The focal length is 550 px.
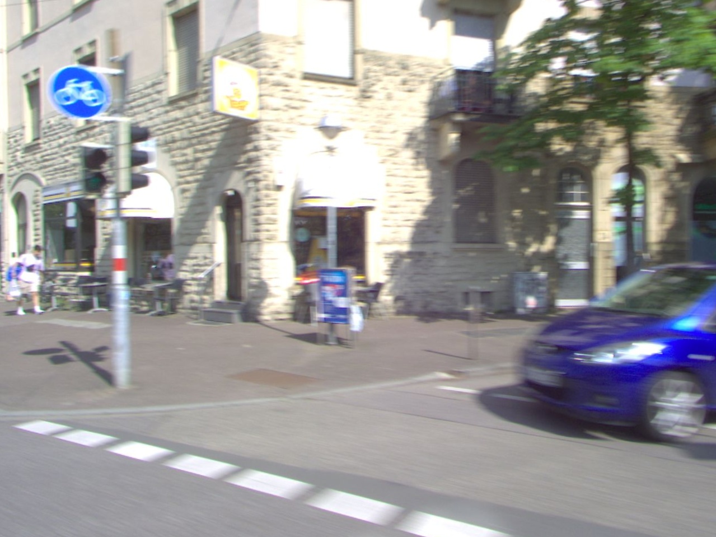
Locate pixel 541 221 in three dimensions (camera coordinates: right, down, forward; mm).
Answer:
(4653, -1146, 13667)

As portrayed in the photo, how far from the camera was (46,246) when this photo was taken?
18.7 m

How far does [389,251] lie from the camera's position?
12.6m

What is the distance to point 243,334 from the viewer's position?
10.2m

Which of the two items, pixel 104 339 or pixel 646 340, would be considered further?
pixel 104 339

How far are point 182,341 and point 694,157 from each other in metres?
13.4

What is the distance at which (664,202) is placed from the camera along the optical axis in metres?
14.2

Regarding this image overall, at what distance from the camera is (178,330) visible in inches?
427

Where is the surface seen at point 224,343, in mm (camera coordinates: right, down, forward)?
(-2242, 1222, 9499)

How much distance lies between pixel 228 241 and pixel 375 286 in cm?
355

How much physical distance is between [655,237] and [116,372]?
1324 cm

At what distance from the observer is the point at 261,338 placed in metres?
9.81

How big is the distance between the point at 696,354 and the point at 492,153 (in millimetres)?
7908

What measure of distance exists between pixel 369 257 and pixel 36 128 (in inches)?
551

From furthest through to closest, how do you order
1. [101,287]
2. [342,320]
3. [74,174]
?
[74,174] > [101,287] > [342,320]

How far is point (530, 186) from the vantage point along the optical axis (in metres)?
13.6

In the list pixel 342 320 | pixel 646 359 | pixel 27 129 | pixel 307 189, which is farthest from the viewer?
pixel 27 129

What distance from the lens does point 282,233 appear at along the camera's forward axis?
11.9m

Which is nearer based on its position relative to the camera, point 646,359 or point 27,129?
point 646,359

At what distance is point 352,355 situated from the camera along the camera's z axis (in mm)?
8287

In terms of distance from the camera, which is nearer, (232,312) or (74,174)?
(232,312)

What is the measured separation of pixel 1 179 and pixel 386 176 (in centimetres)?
1599

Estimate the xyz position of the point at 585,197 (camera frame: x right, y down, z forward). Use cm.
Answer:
(619, -185, 1455)
